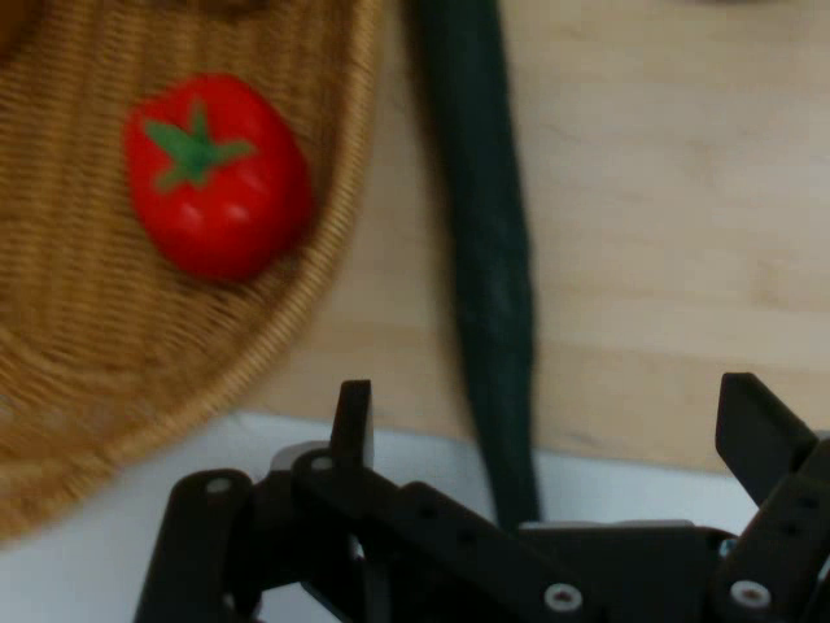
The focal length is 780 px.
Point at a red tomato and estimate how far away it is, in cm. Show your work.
Position in the image: (221, 188)
Endpoints: (172, 90), (262, 269)
Apparent size = sqrt((262 - 172)^2 + (269 - 90)^2) = 200 px
True size: about 8.0 cm
Distance from the camera = focal length * true size / apparent size = 780 * 8.0 / 200 = 31.2 cm
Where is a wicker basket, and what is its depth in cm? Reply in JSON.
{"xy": [127, 351], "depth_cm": 36.4}
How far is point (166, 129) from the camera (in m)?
0.308
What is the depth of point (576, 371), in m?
0.335
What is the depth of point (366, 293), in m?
0.356
